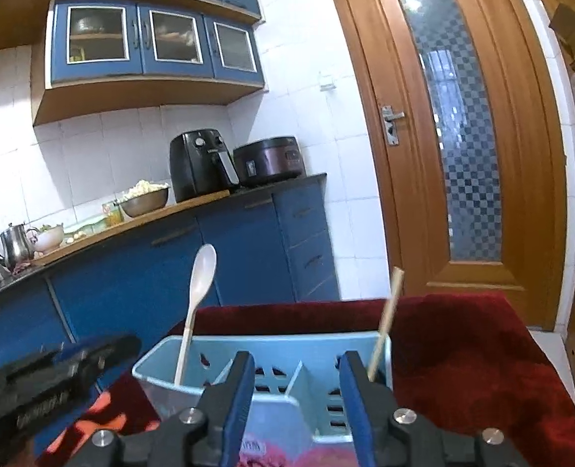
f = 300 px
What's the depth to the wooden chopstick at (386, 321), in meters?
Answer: Maybe 0.177 m.
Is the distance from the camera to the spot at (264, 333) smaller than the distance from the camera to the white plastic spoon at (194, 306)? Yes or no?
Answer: No.
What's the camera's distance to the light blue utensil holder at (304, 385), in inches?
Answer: I'd estimate 7.9 in.
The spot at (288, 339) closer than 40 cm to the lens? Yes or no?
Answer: Yes.
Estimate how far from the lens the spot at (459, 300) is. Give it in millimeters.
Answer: 396 mm, roughly.
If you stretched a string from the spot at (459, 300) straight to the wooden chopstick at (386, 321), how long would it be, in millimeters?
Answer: I'd say 298 mm.
